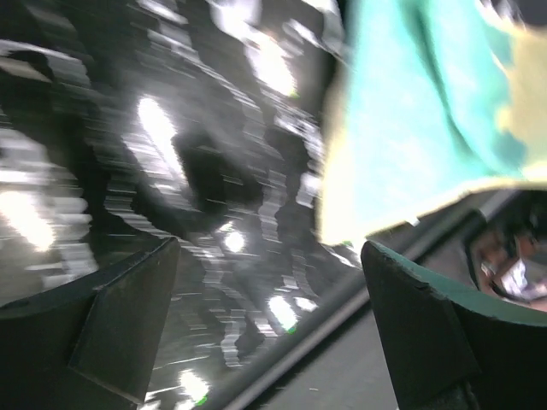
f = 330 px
### point (67,73) further than 10 inches from cam
Format: JSON
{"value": false}

### Check whether point (232,57) lies at a greater depth than point (462,289). Format: JSON
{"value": true}

### Give an estimate of the distance between point (306,68) and point (232,57). (Unit: inches) Format: JSON
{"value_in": 1.7}

### Find the distance between point (173,342) and the camera. (Unit: inches) Format: JSON
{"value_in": 7.6}

